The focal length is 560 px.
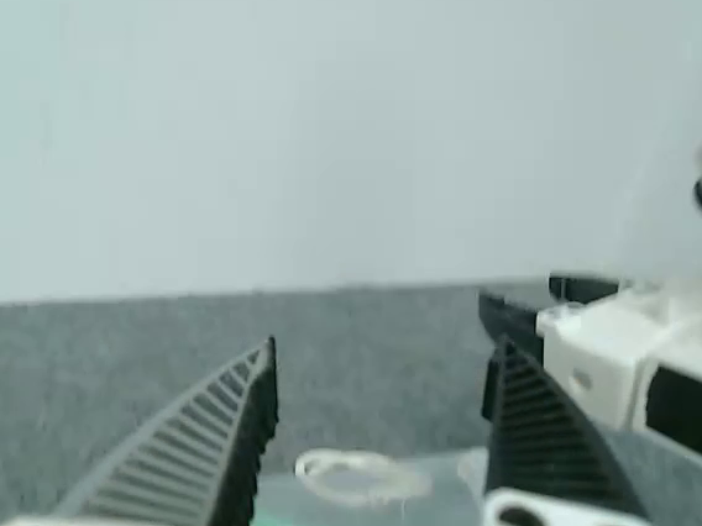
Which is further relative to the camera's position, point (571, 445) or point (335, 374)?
point (335, 374)

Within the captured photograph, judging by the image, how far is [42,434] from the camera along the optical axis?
32.0 centimetres

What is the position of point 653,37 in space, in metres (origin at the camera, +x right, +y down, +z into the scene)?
(0.285, -0.213, 0.536)

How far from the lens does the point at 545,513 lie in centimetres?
7.2

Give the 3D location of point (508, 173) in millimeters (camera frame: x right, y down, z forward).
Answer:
(158, -90, 564)

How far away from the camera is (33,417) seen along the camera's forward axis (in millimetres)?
329

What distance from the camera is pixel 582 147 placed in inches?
22.81

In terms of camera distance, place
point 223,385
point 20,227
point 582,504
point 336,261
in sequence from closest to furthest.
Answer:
1. point 582,504
2. point 223,385
3. point 20,227
4. point 336,261

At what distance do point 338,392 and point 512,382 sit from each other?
0.29m

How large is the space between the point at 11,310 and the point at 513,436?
1.381 feet

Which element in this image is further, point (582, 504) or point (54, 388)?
point (54, 388)

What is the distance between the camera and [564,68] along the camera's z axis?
0.52 metres

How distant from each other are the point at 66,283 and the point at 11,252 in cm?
4.7

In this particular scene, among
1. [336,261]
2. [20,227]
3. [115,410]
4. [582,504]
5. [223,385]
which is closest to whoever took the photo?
[582,504]

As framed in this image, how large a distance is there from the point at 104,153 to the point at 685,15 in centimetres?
53.8

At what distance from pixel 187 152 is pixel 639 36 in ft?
1.40

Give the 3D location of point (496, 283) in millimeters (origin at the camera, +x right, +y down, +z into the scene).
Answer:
(156, 22, 605)

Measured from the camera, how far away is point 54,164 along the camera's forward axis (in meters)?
0.42

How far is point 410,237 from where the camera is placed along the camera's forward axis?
56.5 cm

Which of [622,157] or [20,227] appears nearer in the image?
[20,227]

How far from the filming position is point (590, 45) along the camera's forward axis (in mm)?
519

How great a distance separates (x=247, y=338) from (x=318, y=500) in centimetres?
14.8

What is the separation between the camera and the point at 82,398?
0.35 metres
